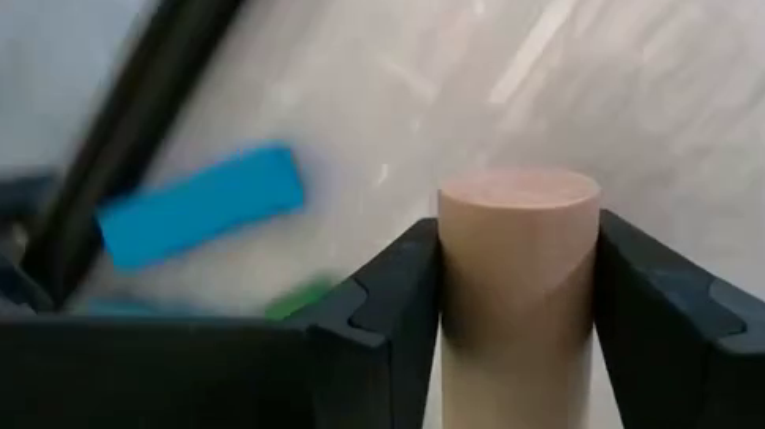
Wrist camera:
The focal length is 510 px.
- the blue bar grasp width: 0.024 m
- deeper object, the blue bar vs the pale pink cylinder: the blue bar
